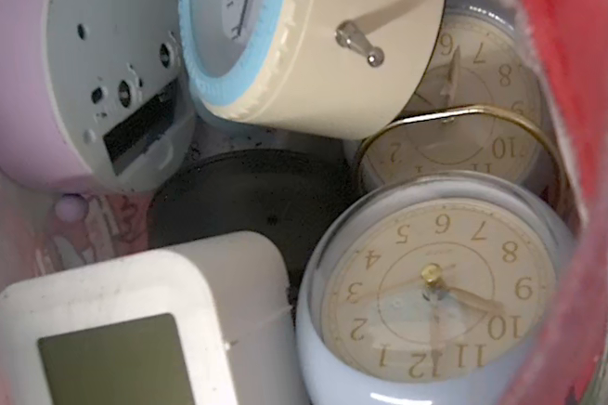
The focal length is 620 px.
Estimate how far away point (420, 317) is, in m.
0.171
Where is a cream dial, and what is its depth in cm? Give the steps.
Pixel: (440, 287)
Endpoints: (323, 336), (545, 245)
Apparent size = √((545 − 323)² + (336 − 245)²) = 240 px
Real size ≈ 6.5 cm
Depth = focal length × real size ÷ apparent size = 620 × 6.5 ÷ 240 = 16.8 cm
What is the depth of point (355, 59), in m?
0.175
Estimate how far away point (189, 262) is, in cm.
15.6
